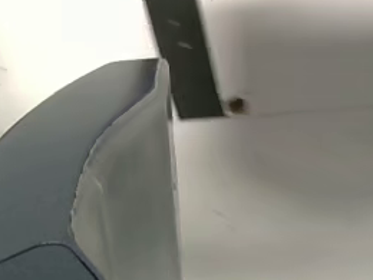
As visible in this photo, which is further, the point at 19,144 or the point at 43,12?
the point at 43,12

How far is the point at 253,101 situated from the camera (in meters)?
0.220

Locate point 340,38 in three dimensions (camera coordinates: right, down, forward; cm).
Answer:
(5.4, -3.6, 19.8)

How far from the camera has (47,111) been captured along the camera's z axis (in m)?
0.101

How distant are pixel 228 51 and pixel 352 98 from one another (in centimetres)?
5.0

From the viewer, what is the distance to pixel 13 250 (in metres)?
0.074

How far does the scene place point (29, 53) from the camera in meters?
0.222

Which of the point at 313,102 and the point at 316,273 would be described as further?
the point at 316,273

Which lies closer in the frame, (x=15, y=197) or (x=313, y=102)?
(x=15, y=197)

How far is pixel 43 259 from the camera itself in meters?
0.073

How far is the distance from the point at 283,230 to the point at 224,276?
0.153ft

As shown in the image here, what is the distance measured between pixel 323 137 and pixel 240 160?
0.036 meters

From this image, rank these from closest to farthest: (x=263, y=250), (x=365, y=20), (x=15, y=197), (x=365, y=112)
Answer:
(x=15, y=197) → (x=365, y=20) → (x=365, y=112) → (x=263, y=250)

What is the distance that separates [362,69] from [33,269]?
16.2cm

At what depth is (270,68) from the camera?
210 mm

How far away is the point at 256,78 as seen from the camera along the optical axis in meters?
0.213

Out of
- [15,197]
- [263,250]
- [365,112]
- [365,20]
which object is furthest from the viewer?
[263,250]

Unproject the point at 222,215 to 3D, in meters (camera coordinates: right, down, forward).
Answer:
(0.017, 0.035, 0.263)

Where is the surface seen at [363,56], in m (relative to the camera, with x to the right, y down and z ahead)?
(0.063, -0.030, 0.201)

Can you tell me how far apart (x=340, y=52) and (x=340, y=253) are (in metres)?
0.107

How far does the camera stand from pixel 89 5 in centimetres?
20.4

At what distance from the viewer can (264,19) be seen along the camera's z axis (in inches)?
7.79

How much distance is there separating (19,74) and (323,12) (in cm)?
12.3
